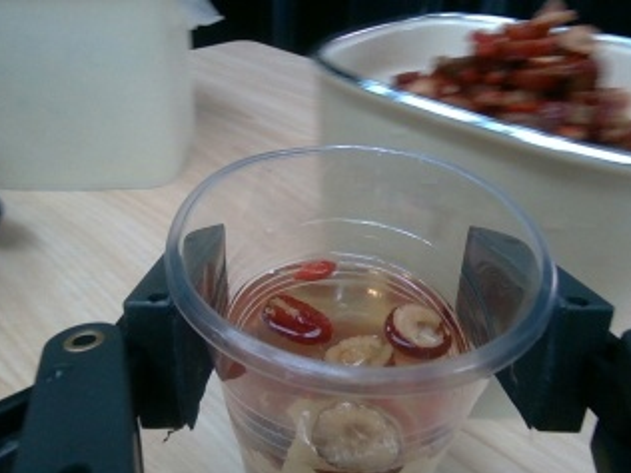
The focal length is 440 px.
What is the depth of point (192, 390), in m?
0.079
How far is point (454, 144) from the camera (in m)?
0.111
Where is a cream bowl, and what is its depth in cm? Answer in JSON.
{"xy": [614, 202], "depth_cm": 10.6}
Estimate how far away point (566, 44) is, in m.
0.140
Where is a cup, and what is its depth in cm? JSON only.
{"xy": [334, 200], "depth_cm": 12.1}
